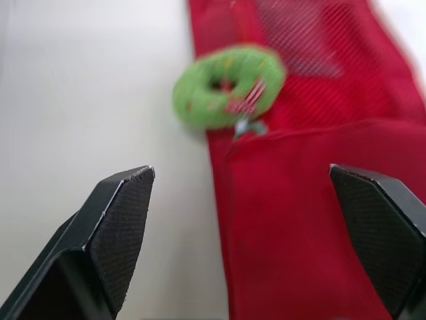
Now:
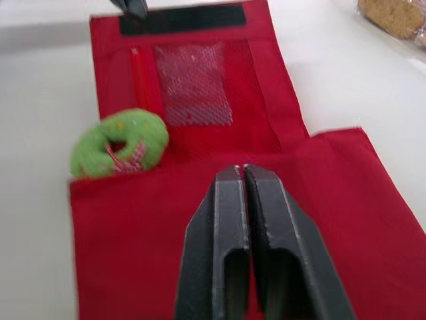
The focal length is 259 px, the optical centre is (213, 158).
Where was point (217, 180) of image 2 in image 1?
on the gripper
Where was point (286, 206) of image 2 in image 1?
on the gripper
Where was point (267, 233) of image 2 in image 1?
on the gripper
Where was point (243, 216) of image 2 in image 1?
on the gripper
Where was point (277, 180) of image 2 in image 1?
on the gripper
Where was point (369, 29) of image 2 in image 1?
out of view
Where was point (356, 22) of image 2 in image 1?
out of view
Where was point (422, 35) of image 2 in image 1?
out of view
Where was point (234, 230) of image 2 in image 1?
on the gripper
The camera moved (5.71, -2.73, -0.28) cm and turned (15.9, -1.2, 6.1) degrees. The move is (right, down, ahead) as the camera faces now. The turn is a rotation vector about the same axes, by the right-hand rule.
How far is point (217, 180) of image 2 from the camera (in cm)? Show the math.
Same point in image 1: it moves with the camera, so can't triangulate
Depth by eye ≈ 7.5 cm
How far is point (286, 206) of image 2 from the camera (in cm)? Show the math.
Same point in image 1: it moves with the camera, so can't triangulate
Depth by eye ≈ 6.6 cm
